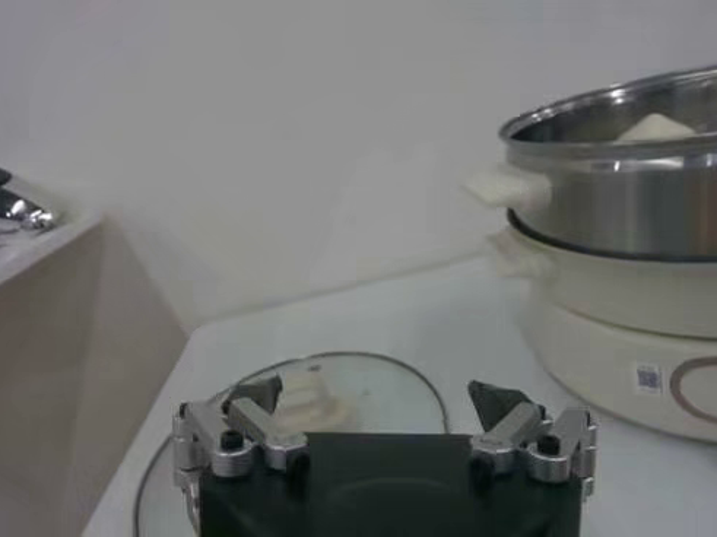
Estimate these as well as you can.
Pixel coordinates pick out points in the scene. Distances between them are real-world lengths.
The segment joining the spot at pixel column 706, row 174 and the spot at pixel column 583, row 277 has a length of 10 cm.
The segment joining the spot at pixel column 400, row 308 and the spot at pixel column 38, row 95 has a length of 56 cm.
The segment joining the spot at pixel column 129, row 305 and the spot at pixel column 178, row 374 has a length of 20 cm.
The depth of the spot at pixel column 583, row 277 is 33 cm.
Measured from the camera, the spot at pixel column 282, row 343 is 62 cm away.
Measured from the camera, the spot at pixel column 178, row 374 is 61 cm away.
The spot at pixel column 706, row 174 appears at a camera distance of 25 cm.
For the spot at pixel column 129, row 305 versus the spot at pixel column 400, row 308, the deeper object is the spot at pixel column 129, row 305.
